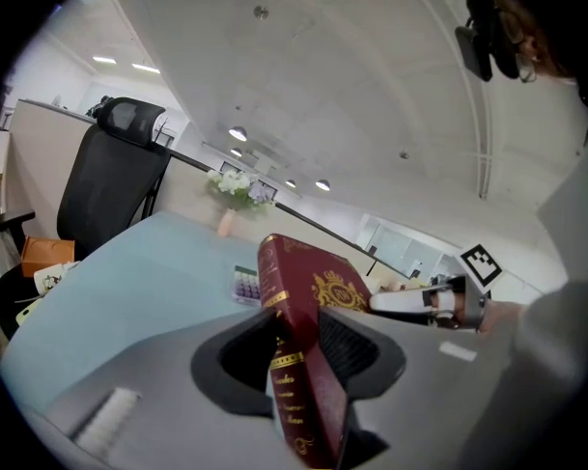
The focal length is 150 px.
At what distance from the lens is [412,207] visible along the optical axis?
2.974 meters

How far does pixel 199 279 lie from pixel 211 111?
16.571ft

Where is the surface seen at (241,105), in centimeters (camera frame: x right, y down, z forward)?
(-149.8, -372.0, 319.8)

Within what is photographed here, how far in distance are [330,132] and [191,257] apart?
4208mm

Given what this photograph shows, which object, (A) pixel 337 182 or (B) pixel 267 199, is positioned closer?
(B) pixel 267 199

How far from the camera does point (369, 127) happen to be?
253.6 cm

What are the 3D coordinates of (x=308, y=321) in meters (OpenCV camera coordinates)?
(0.012, 0.074, 0.112)

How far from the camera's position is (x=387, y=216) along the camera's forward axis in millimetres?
3479

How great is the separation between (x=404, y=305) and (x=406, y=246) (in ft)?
18.070

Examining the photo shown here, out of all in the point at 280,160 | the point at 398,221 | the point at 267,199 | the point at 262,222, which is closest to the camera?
the point at 267,199

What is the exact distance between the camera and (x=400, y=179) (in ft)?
10.911

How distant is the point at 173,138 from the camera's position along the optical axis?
9.982 ft

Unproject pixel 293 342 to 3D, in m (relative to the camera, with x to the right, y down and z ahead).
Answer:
(-0.001, 0.086, 0.101)

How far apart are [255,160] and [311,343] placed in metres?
6.843

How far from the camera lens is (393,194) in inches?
135.45

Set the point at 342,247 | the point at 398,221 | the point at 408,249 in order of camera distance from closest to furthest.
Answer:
the point at 342,247
the point at 398,221
the point at 408,249

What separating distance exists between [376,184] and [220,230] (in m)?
4.584

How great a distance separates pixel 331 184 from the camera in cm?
545.6

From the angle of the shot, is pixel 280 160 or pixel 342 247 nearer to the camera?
pixel 342 247

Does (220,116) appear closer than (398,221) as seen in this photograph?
No

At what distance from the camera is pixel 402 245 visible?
432.2 cm

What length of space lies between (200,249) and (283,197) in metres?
6.930

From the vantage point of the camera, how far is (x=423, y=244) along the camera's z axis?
379.2 centimetres
